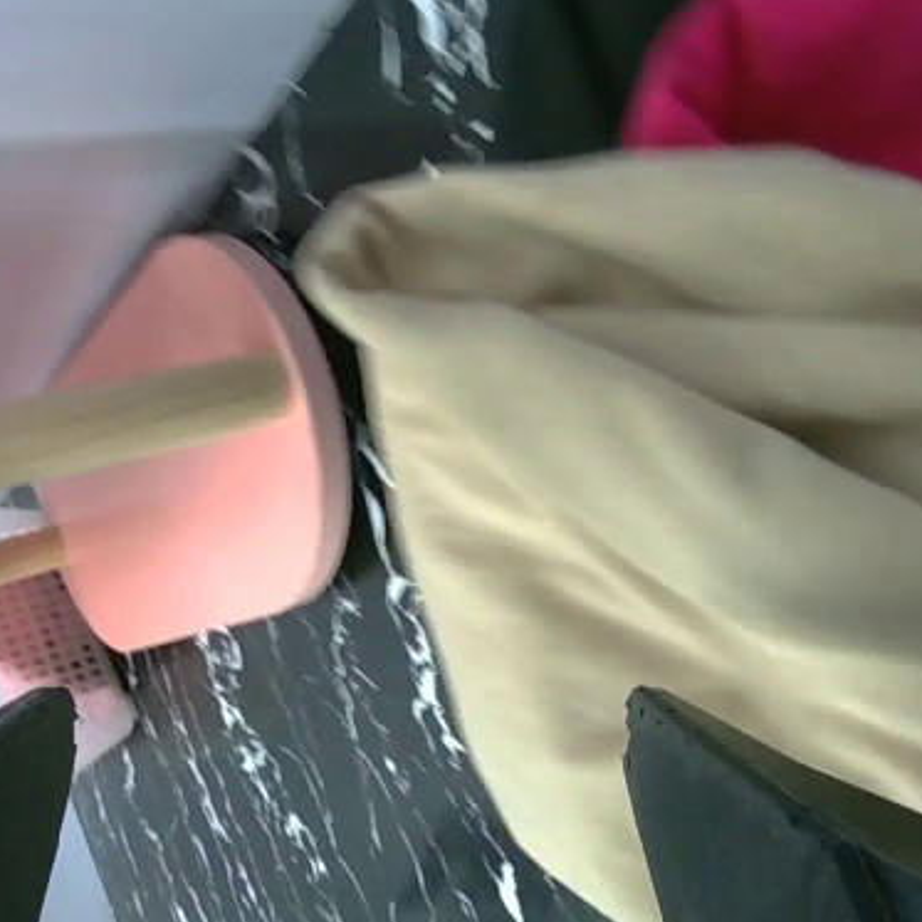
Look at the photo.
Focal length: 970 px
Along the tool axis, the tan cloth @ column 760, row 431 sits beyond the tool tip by 37 mm.
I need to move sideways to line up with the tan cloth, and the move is 67 mm to the right.
